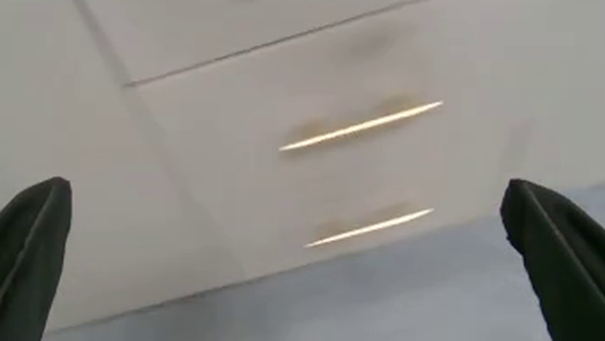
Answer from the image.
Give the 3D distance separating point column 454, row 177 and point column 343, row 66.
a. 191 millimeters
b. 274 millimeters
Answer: b. 274 millimeters
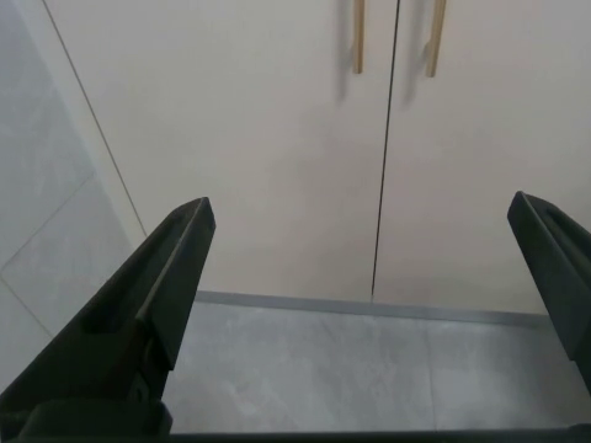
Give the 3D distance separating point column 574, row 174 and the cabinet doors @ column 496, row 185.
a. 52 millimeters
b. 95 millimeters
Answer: b. 95 millimeters
